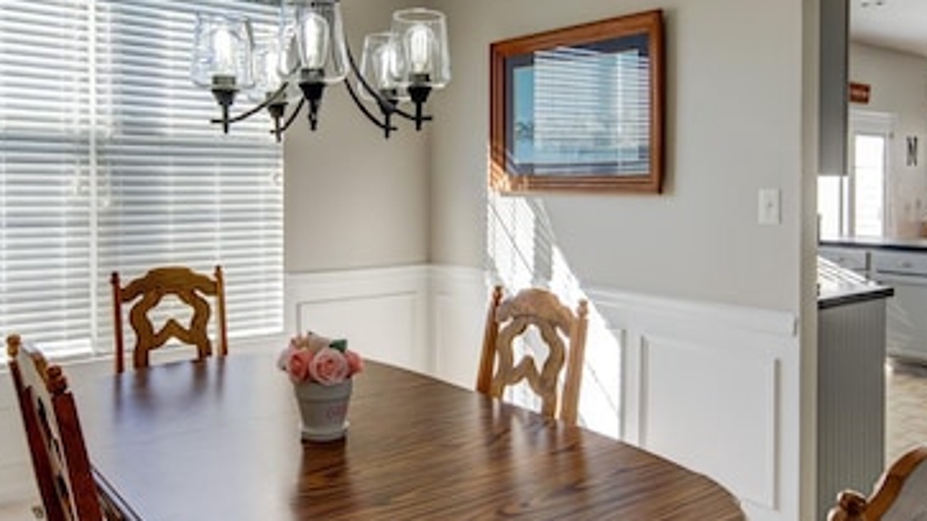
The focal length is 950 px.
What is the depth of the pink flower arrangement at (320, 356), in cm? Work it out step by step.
Opposite edges: (278, 358), (363, 364)
Real span: about 17.8 cm
Apparent span = sqrt((363 - 278)^2 + (364 - 358)^2) = 85 px
Distance from the camera = focal length * real span / apparent span = 950 * 17.8 / 85 = 198.9 cm
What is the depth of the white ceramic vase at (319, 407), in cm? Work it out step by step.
Opposite edges: (322, 382), (322, 443)
Real span: about 12.9 cm
Apparent span = 443 - 382 = 61 px
Distance from the camera = focal length * real span / apparent span = 950 * 12.9 / 61 = 200.9 cm
